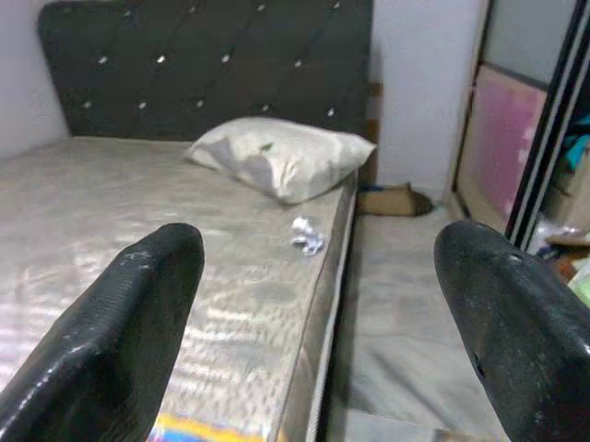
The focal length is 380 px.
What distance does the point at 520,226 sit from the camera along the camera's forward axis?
1.10 m

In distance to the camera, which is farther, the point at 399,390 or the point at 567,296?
the point at 399,390

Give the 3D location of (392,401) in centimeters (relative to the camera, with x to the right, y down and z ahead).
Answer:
(24.4, 45.6, 95.7)

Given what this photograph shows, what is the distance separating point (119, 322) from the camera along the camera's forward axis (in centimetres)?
6.1

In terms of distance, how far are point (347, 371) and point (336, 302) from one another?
40.3cm

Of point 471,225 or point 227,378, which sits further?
point 227,378

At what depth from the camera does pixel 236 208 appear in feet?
3.39

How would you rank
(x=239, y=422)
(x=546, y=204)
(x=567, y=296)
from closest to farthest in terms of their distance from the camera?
1. (x=567, y=296)
2. (x=239, y=422)
3. (x=546, y=204)

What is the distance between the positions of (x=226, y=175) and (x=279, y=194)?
1.074ft

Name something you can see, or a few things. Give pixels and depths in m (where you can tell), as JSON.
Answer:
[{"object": "dark tufted headboard", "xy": [213, 64]}, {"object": "bare mattress", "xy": [139, 197]}, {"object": "white pillow", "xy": [281, 157], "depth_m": 1.035}]

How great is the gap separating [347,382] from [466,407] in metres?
0.30

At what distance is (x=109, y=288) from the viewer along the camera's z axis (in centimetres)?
6.6

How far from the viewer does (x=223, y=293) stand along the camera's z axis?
0.71m

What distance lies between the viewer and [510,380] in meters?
0.07

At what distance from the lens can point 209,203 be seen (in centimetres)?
106.9

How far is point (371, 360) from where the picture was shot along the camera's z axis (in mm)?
1071

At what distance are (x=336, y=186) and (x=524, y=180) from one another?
1.756ft

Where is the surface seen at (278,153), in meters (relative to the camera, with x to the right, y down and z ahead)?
(-0.049, -0.191, 1.049)
